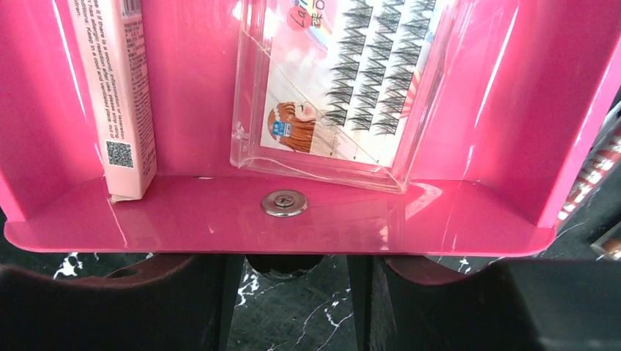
Query: Please tell me the depth of the pale pink stick carton at (118, 96) as seen from the camera. [millimetres] Roughly is fine. Just the number.
Result: 86
Query: Where along the depth axis is the spot at pixel (250, 98), counting from the camera? [millimetres] Roughly is fine. Just the number.
Result: 105
Query: Depth estimate for the spot at pixel (403, 281), please. [millimetres] Roughly is fine. Just the number.
Result: 66
Query: Is the spot at pixel (474, 270) more than 80 millimeters from where the picture was taken?
Result: Yes.
Query: Is the camera closer to the spot at pixel (208, 160) than to the spot at pixel (99, 39)?
Result: No.
